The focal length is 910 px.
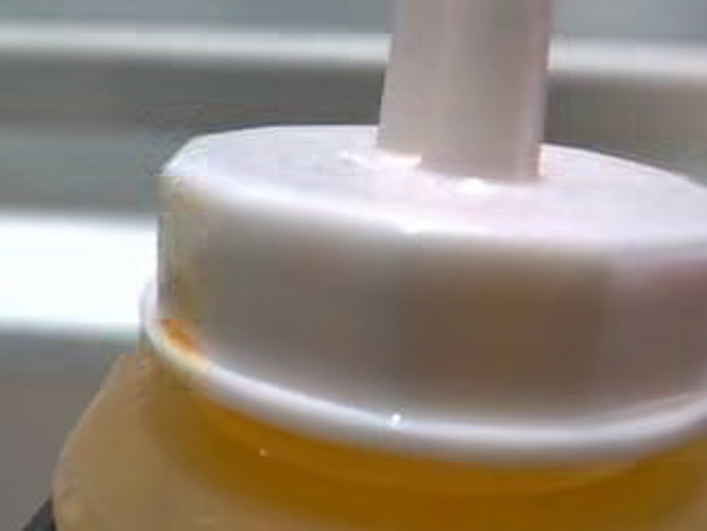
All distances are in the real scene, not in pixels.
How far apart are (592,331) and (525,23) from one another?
2.1cm

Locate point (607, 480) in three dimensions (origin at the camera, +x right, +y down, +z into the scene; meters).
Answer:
(0.017, 0.014, 0.058)

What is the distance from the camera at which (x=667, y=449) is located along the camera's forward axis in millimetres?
60

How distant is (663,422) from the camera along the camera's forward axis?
59 millimetres

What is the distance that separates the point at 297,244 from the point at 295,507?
1.6cm

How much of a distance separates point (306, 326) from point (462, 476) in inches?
0.52

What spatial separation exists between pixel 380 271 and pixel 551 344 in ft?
0.038

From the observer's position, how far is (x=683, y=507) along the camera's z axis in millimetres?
60

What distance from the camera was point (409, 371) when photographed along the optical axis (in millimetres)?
53

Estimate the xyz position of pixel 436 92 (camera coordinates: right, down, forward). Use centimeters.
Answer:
(0.6, -1.1, 6.2)

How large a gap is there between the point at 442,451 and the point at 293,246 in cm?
1.5

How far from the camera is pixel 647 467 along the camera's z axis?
0.198ft

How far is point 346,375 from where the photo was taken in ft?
0.177

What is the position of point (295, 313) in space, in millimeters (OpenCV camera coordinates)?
(-3, 3, 54)

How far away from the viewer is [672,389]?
0.062 meters

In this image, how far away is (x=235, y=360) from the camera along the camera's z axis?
57 millimetres

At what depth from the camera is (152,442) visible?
0.197ft
